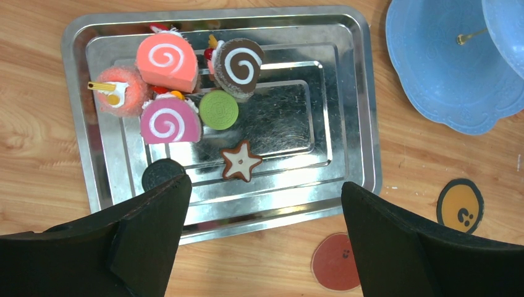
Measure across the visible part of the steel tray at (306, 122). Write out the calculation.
Actual span ~ 34.8 cm
Opposite edges: (76, 134), (375, 110)
Span in pixels = sqrt((375 - 76)**2 + (134 - 110)**2) = 300 px
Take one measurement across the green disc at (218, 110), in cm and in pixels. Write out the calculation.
Actual span ~ 4.4 cm
Opposite edges: (218, 90), (218, 129)
Span in pixels = 129 - 90 = 39 px
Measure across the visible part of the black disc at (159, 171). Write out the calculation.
Actual span ~ 4.2 cm
Opposite edges: (142, 180), (179, 163)
Span in pixels = sqrt((179 - 142)**2 + (180 - 163)**2) = 41 px
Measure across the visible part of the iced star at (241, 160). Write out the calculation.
Actual span ~ 4.4 cm
Opposite edges: (240, 142), (243, 180)
Span in pixels = sqrt((243 - 240)**2 + (180 - 142)**2) = 38 px
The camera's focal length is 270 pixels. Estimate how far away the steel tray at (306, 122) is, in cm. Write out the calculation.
Distance from the camera = focal length * actual span / span in pixels = 270 * 34.8 / 300 = 31.3 cm
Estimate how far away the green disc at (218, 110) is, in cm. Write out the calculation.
Distance from the camera = focal length * actual span / span in pixels = 270 * 4.4 / 39 = 30.5 cm
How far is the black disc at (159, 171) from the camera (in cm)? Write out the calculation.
Distance from the camera = focal length * actual span / span in pixels = 270 * 4.2 / 41 = 27.7 cm
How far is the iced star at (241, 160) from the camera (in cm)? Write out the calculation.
Distance from the camera = focal length * actual span / span in pixels = 270 * 4.4 / 38 = 31.3 cm
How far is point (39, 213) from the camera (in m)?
0.28
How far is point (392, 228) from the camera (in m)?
0.09
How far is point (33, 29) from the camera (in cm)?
27.1
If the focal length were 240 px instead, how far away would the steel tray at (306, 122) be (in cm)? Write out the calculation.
Distance from the camera = focal length * actual span / span in pixels = 240 * 34.8 / 300 = 27.8 cm
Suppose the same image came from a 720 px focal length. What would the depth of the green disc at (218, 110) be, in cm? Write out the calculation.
Distance from the camera = focal length * actual span / span in pixels = 720 * 4.4 / 39 = 81.2 cm
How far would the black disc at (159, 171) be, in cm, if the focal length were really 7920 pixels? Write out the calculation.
Distance from the camera = focal length * actual span / span in pixels = 7920 * 4.2 / 41 = 811.3 cm
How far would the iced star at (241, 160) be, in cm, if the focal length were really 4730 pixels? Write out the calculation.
Distance from the camera = focal length * actual span / span in pixels = 4730 * 4.4 / 38 = 547.7 cm
